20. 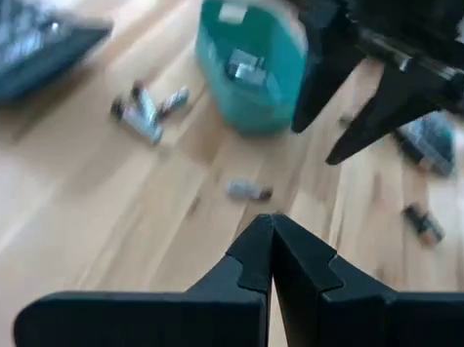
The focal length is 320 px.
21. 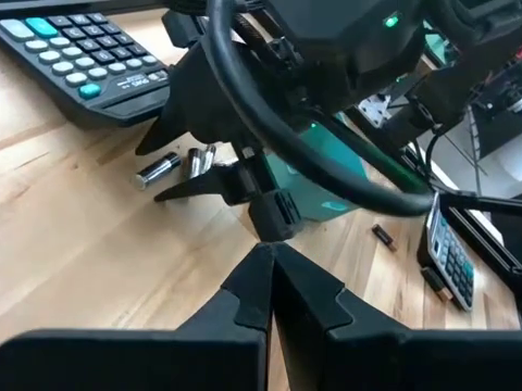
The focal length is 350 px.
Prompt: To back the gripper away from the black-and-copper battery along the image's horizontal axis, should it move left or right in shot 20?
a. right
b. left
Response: b. left

